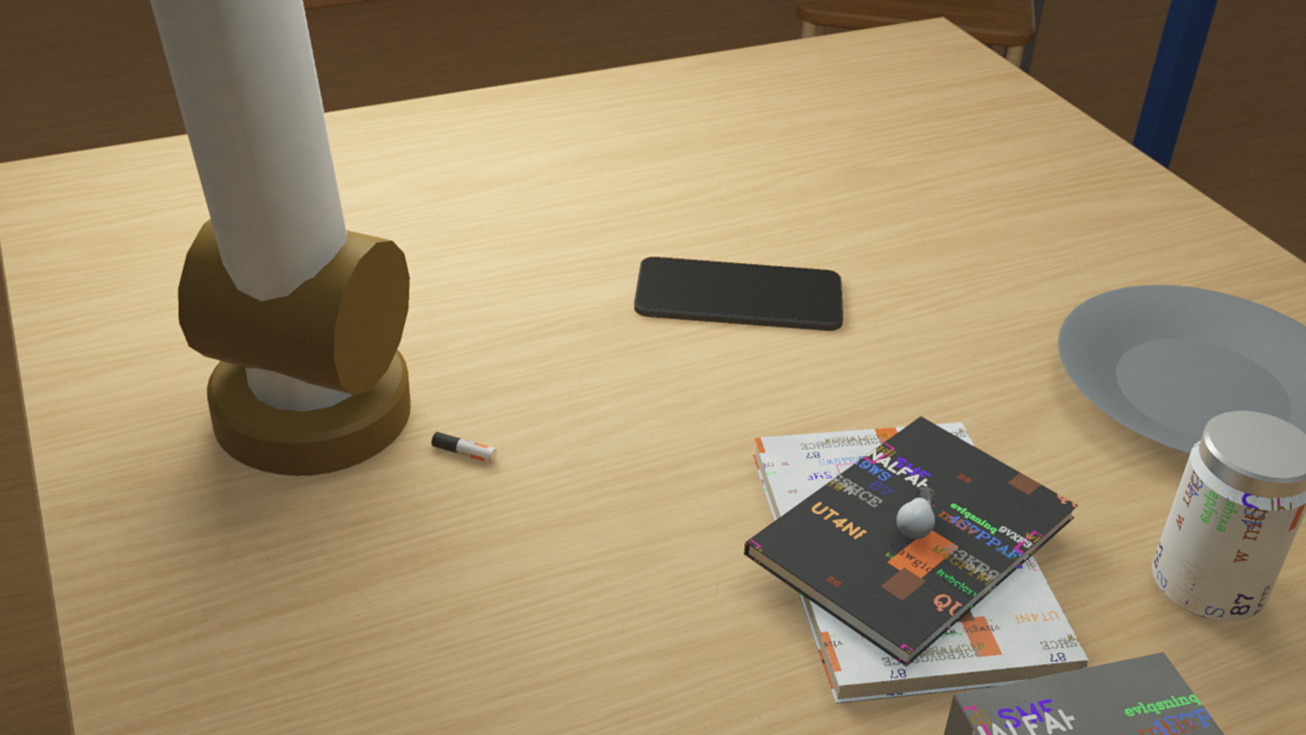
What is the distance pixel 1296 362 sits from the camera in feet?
3.41

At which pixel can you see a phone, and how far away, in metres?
(739,293), 1.089 metres

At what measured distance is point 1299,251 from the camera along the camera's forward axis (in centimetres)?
286.3

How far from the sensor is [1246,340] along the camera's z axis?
1063mm

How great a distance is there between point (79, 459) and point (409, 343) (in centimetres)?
24.0

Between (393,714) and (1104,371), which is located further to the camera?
(1104,371)

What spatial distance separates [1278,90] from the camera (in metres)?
3.48

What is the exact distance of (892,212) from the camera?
3.985 ft

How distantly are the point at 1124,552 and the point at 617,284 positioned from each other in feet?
1.42

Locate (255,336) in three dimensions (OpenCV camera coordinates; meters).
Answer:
(-0.245, -0.019, 0.864)

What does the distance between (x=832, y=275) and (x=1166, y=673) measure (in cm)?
47.8

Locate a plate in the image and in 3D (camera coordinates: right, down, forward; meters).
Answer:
(1184, 359), at (0.397, -0.006, 1.049)

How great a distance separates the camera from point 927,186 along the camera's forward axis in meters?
1.25

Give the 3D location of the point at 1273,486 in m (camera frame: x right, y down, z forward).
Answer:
(0.342, 0.065, 0.773)

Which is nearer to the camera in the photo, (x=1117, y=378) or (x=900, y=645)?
(x=900, y=645)

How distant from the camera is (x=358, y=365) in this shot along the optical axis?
887mm

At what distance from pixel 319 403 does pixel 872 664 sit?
15.33 inches

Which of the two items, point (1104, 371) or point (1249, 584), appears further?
point (1104, 371)

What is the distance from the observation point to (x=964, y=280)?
113.2cm
